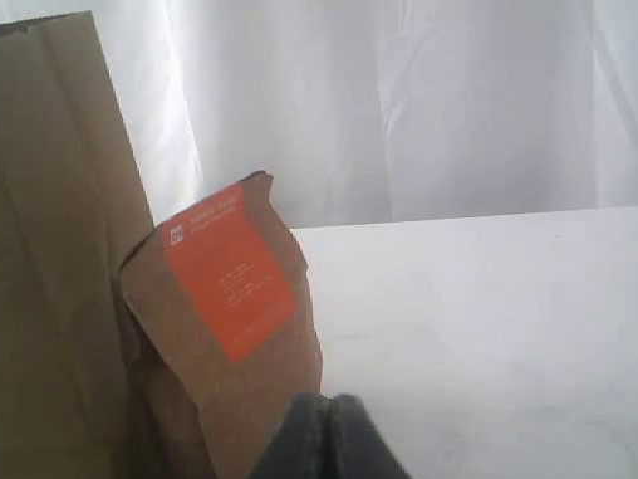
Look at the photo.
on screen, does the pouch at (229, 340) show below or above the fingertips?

In the image, the pouch at (229, 340) is above the fingertips.

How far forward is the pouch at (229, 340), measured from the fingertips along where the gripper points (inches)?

Looks like 7.9in.

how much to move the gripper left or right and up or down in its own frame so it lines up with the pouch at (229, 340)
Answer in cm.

Move the gripper 5.0cm left and 7.6cm down.

